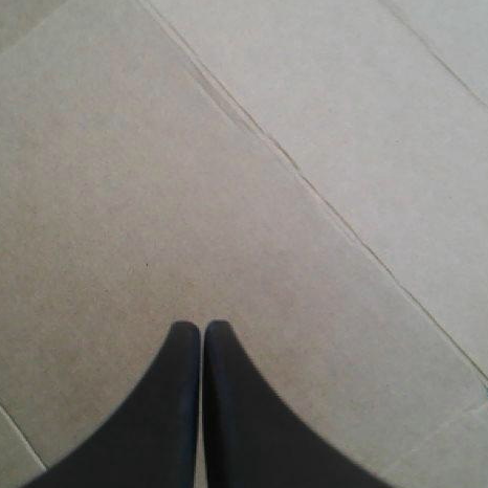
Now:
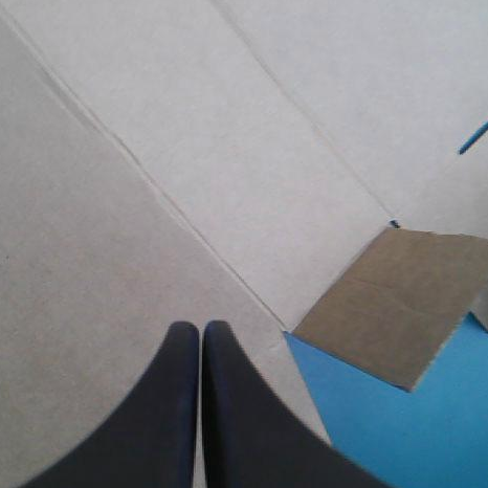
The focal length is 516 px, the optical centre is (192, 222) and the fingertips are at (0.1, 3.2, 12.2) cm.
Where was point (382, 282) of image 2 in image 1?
out of view
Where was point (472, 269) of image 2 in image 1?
out of view
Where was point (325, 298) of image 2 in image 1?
out of view
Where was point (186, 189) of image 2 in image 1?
[354, 198]
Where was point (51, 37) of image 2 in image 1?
[205, 37]
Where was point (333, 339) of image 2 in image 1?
out of view
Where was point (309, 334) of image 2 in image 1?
out of view
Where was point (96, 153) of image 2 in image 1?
[249, 154]
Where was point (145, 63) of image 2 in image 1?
[304, 62]
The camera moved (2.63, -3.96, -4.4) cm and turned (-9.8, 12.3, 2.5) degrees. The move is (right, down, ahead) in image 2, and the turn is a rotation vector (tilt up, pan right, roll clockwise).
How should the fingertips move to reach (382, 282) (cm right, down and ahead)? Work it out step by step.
In image 1: out of view, so can't triangulate
Estimated depth ≈ 29.1 cm
Right of the camera = (x - centre x) * depth / focal length = (382 - 192) * 29.1 / 516 = 10.7 cm
Down from the camera = (y - centre y) * depth / focal length = (282 - 222) * 29.1 / 516 = 3.4 cm
Offset = (right, down, depth) - fingertips = (10.7, 3.4, 29.1) - (0.1, 3.2, 12.2) = (10.6, 0.2, 16.9) cm
Would closing now pinch that exact spot? no
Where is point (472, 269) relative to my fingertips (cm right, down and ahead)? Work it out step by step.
In image 1: out of view, so can't triangulate
Estimated depth ≈ 25.5 cm
Right of the camera = (x - centre x) * depth / focal length = (472 - 192) * 25.5 / 516 = 13.8 cm
Down from the camera = (y - centre y) * depth / focal length = (269 - 222) * 25.5 / 516 = 2.3 cm
Offset = (right, down, depth) - fingertips = (13.8, 2.3, 25.5) - (0.1, 3.2, 12.2) = (13.7, -0.9, 13.3) cm
Would closing now pinch that exact spot? no
